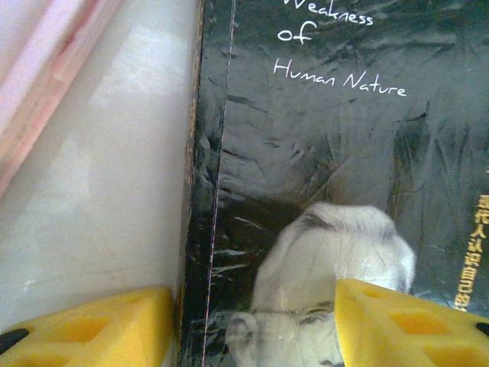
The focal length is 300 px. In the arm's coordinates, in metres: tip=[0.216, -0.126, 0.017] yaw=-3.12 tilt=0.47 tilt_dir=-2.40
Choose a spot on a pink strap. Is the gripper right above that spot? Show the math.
Pink strap: at (46, 68)
Where the gripper would land: (249, 294)
Offset right in the picture ~ -0.049 m
Offset up in the picture ~ 0.065 m
Picture right, in the arm's axes = (cos(yaw), sin(yaw)) = (cos(-3.12), sin(-3.12)) = (-1.000, -0.022)
Picture up, in the arm's axes = (-sin(yaw), cos(yaw)) = (0.022, -1.000)
Move = offset right * picture right + offset up * picture up = -0.049 * (-1.000, -0.022) + 0.065 * (0.022, -1.000) = (0.050, -0.064) m
Target = tip + move = (0.216, -0.126) + (0.050, -0.064) = (0.266, -0.190) m
Length of the move = sqrt(0.050**2 + (-0.064)**2) = 0.081 m
Lined up (within 0.02 m)? 0.081 >= 0.02, so no
